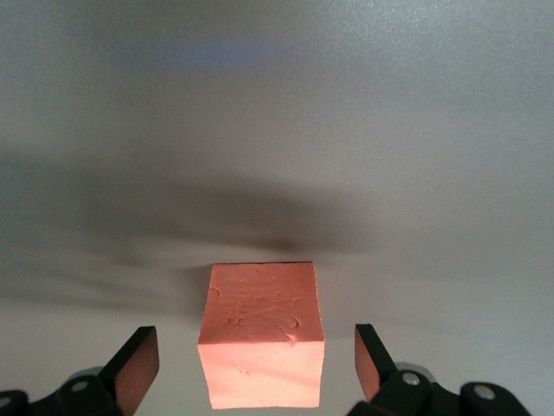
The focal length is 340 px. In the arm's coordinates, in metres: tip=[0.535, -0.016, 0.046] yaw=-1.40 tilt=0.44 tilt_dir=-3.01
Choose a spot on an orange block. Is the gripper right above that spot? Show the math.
Orange block: at (264, 347)
Spot straight below the gripper: (257, 321)
Gap right in the picture ≈ 0.004 m
Gap up in the picture ≈ -0.007 m
Picture right, in the arm's axes = (cos(yaw), sin(yaw)) = (cos(-1.40), sin(-1.40)) = (0.170, -0.985)
Picture up, in the arm's axes = (-sin(yaw), cos(yaw)) = (0.985, 0.170)
Move = gap right × picture right + gap up × picture up = 0.004 × (0.170, -0.985) + (-0.007) × (0.985, 0.170) = (-0.006, -0.005) m
New position = tip + move = (0.535, -0.016) + (-0.006, -0.005) = (0.529, -0.021) m
Distance to move = √((-0.006)² + (-0.005)²) = 0.008 m
Lined up (within 0.02 m)? 0.008 < 0.02, so yes
